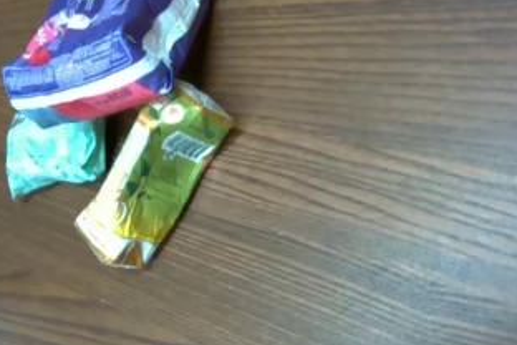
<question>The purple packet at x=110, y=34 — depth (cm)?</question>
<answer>32.6 cm.</answer>
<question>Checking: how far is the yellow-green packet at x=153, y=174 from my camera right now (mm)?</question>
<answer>373 mm.</answer>
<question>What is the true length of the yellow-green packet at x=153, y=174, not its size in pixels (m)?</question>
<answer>0.135 m.</answer>
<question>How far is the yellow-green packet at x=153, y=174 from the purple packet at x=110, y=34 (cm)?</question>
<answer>9.7 cm.</answer>
